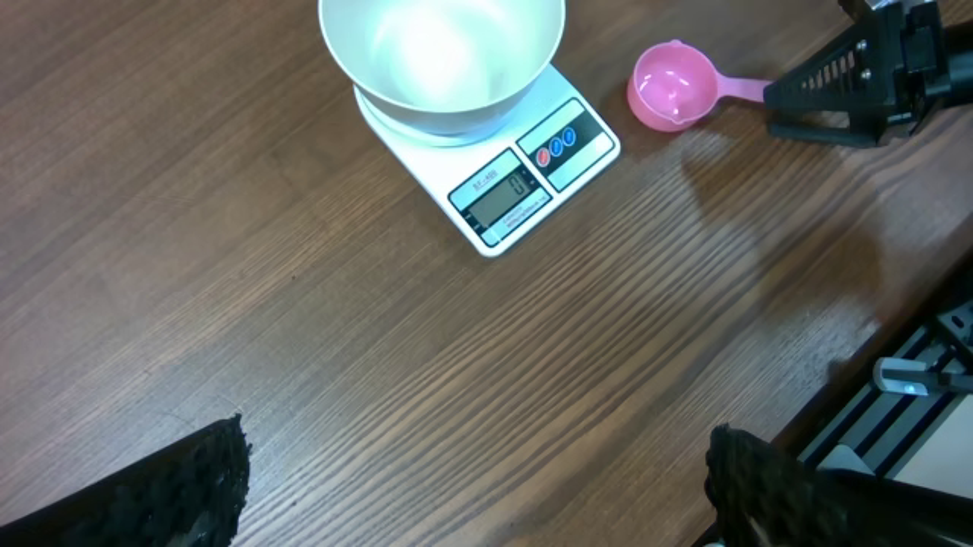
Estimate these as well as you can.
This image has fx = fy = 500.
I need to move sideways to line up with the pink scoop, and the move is 16 centimetres right.
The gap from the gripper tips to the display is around 32 centimetres.
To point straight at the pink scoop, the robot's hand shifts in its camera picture up.
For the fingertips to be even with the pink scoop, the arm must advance 38 centimetres.
